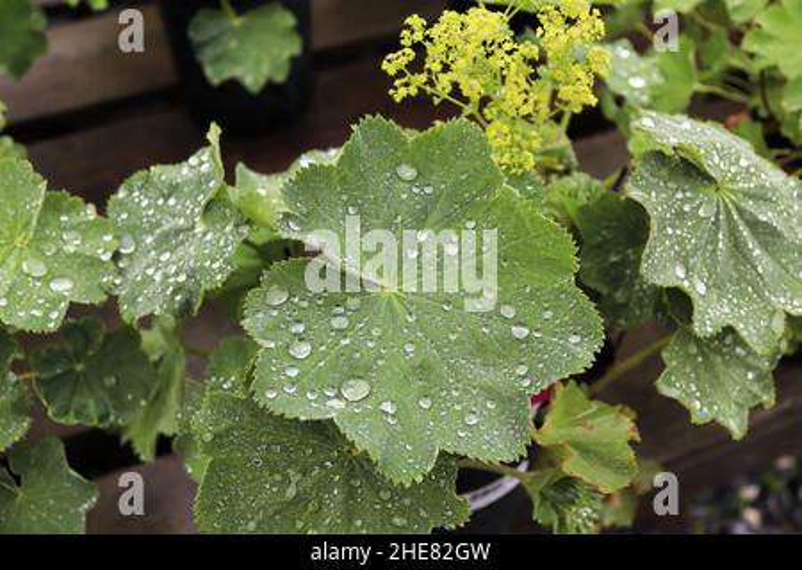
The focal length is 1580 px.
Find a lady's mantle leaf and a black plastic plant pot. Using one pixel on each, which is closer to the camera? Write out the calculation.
Lady's mantle leaf: at (419, 333), depth: about 45.5 cm
Black plastic plant pot: at (492, 501), depth: about 58.1 cm
Comparison: 45.5 < 58.1
Answer: lady's mantle leaf
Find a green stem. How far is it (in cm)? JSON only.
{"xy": [628, 366], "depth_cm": 57.3}
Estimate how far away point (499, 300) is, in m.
0.461
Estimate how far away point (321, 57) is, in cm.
77.8
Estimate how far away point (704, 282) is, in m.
0.492
